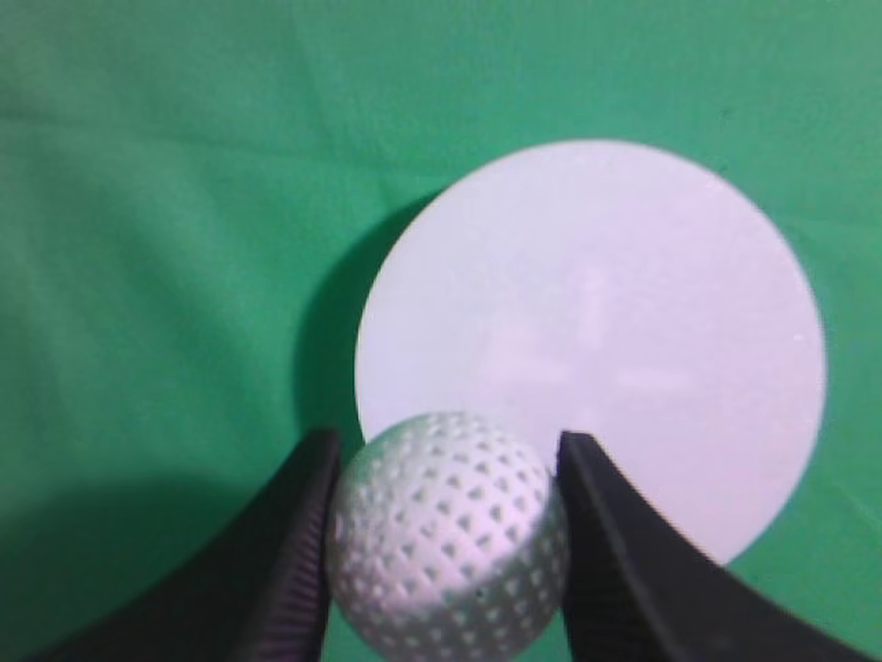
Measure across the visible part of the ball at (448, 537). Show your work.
Real span ≈ 3.4 cm
Edge pixels: (331, 537), (565, 537)
Span in pixels = 565 − 331 = 234 px
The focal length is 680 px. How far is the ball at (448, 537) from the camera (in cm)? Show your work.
Depth = focal length × real span ÷ span in pixels = 680 × 3.4 ÷ 234 = 9.9 cm
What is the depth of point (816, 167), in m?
0.178
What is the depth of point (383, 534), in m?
0.093
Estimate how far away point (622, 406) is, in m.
0.176
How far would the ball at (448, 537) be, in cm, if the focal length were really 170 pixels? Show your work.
Depth = focal length × real span ÷ span in pixels = 170 × 3.4 ÷ 234 = 2.5 cm
